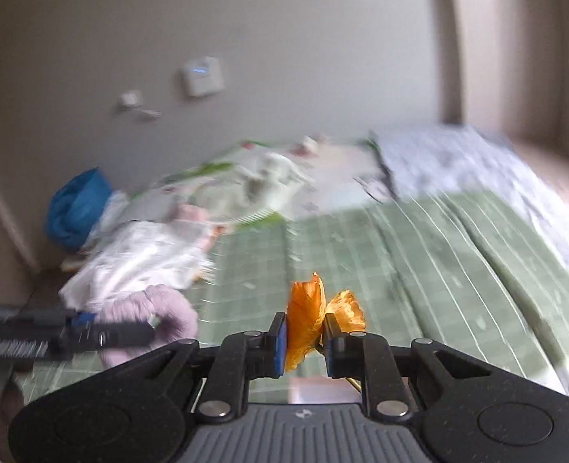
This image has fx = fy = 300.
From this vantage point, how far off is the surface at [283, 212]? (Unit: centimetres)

The depth is 77.2 centimetres.

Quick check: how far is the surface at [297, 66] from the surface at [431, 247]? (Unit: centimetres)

Approximately 97.7 centimetres.

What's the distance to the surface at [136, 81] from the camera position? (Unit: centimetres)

About 117.2 centimetres from the camera.

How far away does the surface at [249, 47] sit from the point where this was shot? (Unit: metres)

That's 1.105 metres.

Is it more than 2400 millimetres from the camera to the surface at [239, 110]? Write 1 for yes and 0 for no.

0

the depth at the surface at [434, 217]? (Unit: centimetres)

It's about 61.2 centimetres away.

